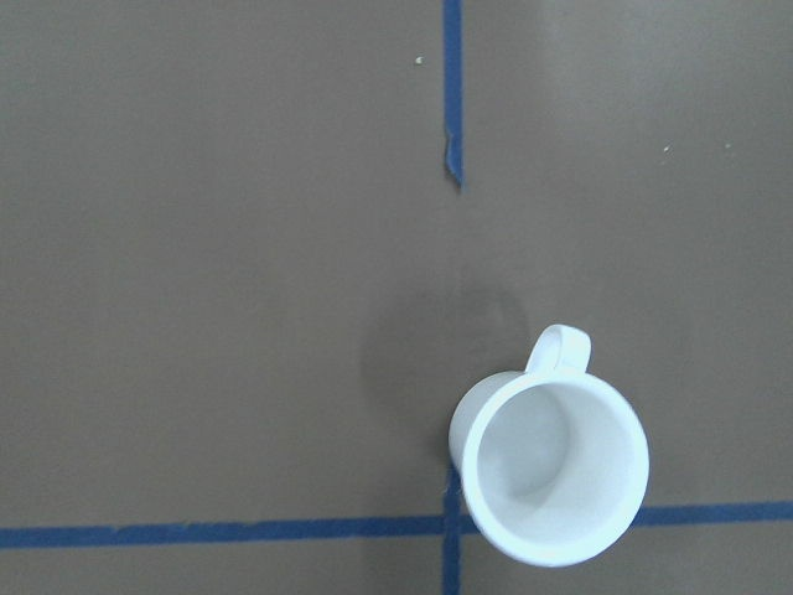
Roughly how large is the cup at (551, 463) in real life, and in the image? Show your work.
True size ≈ 9.5 cm
Edges: (498, 373), (604, 550)
Apparent size = √((604 − 498)² + (550 − 373)²) = 206 px
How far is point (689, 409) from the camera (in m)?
0.313
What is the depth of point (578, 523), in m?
0.263
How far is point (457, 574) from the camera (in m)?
0.305
